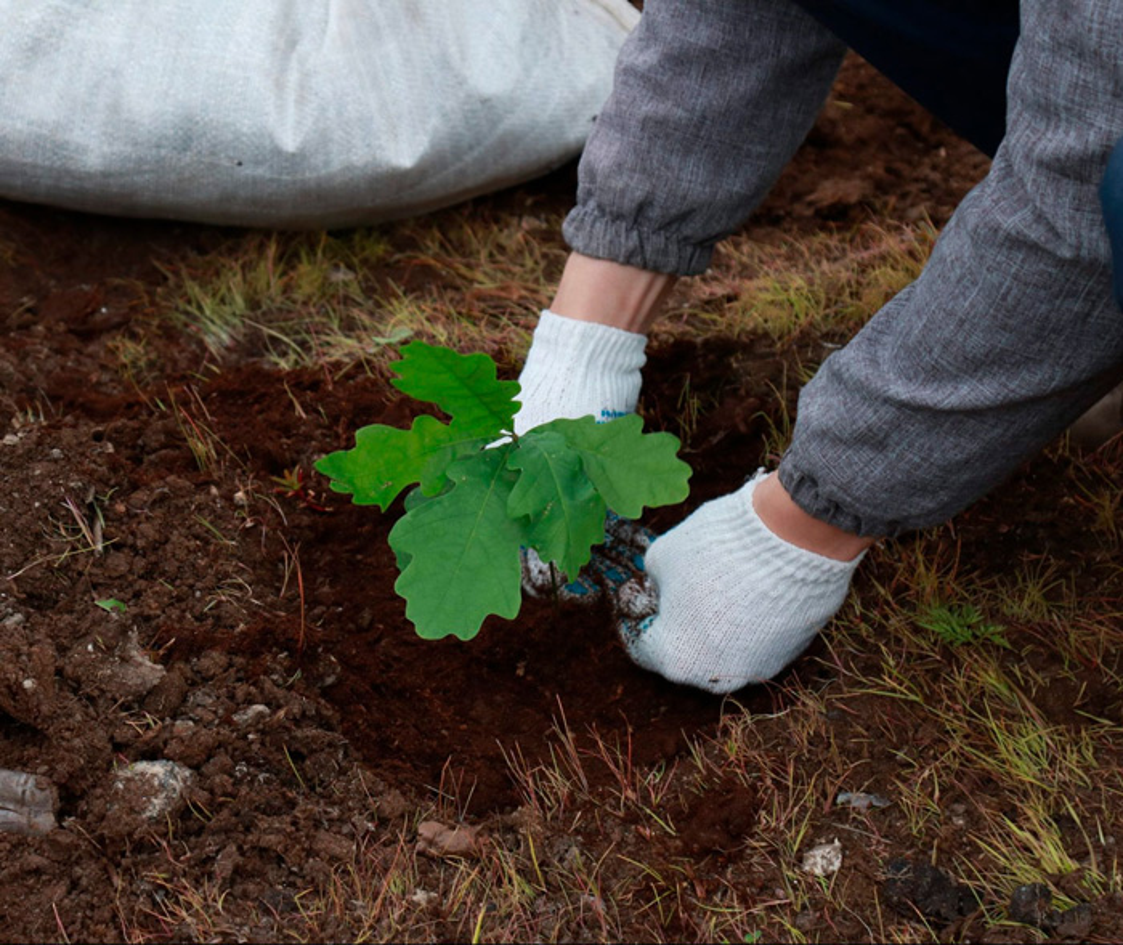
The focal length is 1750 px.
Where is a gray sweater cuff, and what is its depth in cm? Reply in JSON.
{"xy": [632, 244], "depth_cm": 109.0}
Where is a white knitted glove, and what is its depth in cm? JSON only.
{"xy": [573, 393], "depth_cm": 110.2}
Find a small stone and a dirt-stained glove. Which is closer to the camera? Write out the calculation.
Small stone: pixel (926, 891), depth ≈ 91.2 cm
Dirt-stained glove: pixel (725, 597), depth ≈ 104.4 cm
Depths: 91.2 < 104.4
Closer: small stone
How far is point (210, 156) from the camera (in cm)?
127.7
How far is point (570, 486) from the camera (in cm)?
92.3
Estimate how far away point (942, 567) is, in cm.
109.0
